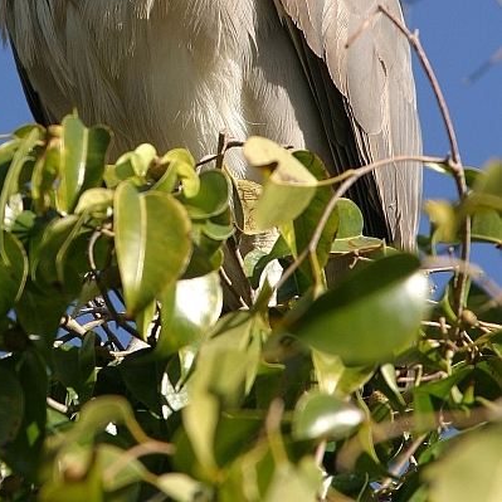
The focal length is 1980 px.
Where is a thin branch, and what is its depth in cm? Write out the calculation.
Pixel: (449, 133)
Opposite edges: (386, 8), (459, 327)
Size in pixels = √((459 - 386)² + (327 - 8)²) = 327 px
True size ≈ 12.4 cm
Distance = focal length · true size / size in pixels = 1980 · 12.4 / 327 = 75.1 cm
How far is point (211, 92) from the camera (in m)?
1.06
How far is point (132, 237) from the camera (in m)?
0.70
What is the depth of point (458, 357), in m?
0.79
